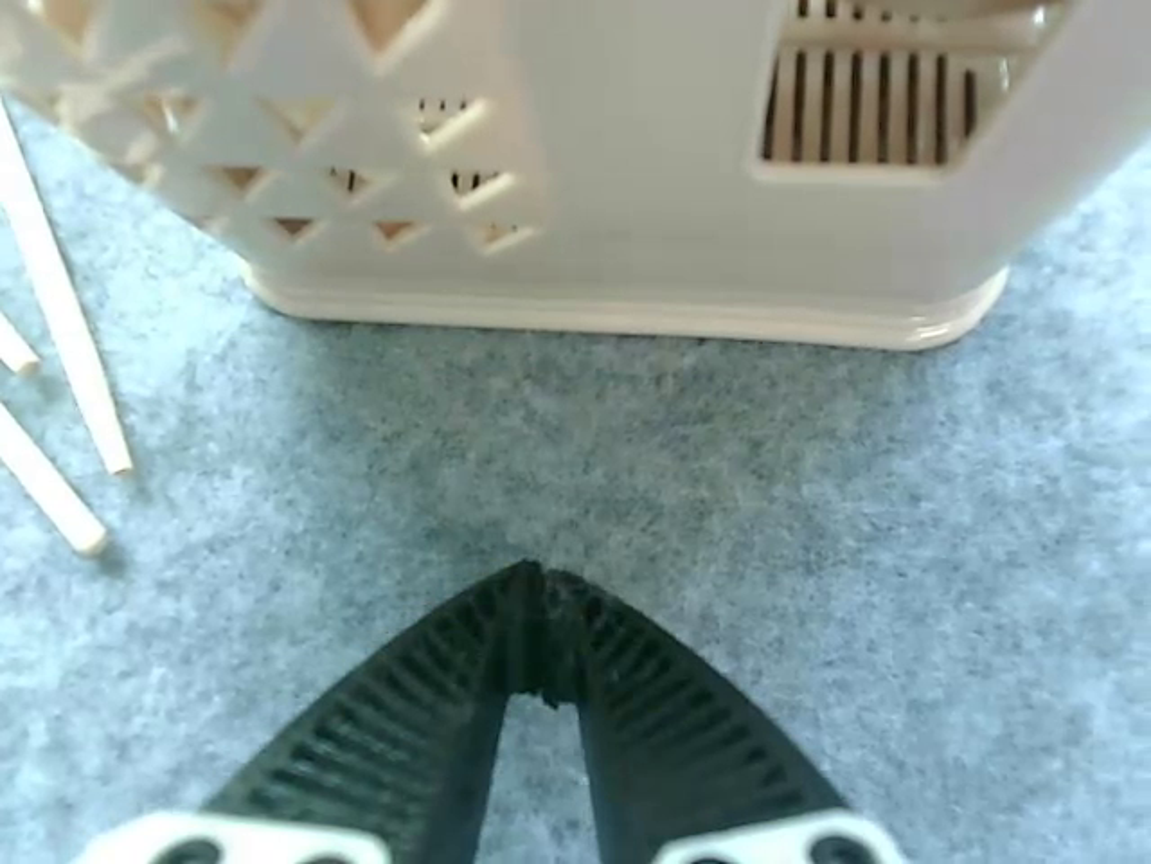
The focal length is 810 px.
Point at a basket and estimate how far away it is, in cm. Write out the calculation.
Position in the image: (612, 198)
Edge pixels: (121, 174), (1108, 174)
Span in the image = 1108 - 121 = 987 px
True span ≈ 12.4 cm
Distance = focal length * true span / span in the image = 810 * 12.4 / 987 = 10.2 cm
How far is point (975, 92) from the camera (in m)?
0.145
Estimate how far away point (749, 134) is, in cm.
8.6
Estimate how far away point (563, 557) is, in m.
0.143
